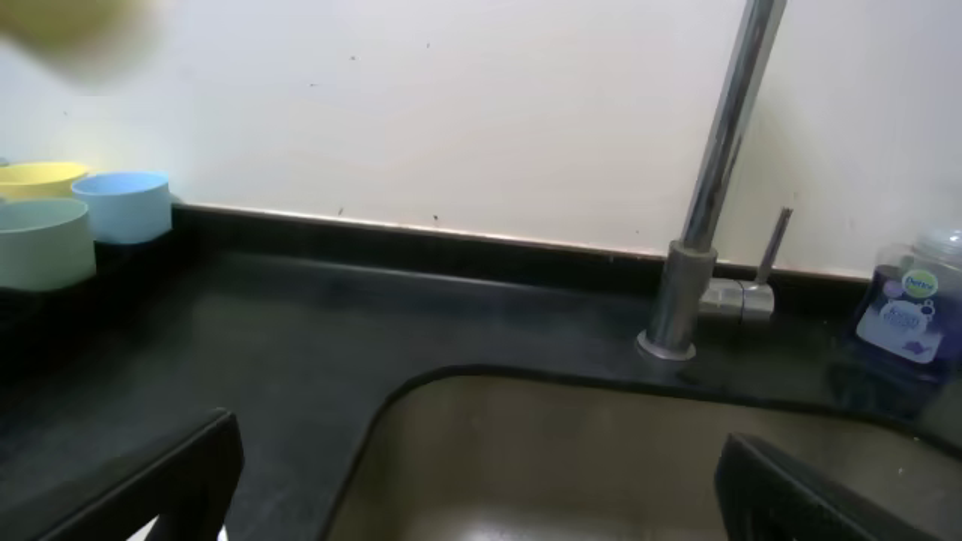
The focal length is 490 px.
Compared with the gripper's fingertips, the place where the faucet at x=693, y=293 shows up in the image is higher.
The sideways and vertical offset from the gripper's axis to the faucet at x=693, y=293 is 17 centimeters to the right and 13 centimeters down.
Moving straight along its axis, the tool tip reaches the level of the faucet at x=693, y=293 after 27 centimeters.
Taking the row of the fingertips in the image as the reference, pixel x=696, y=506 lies below it.
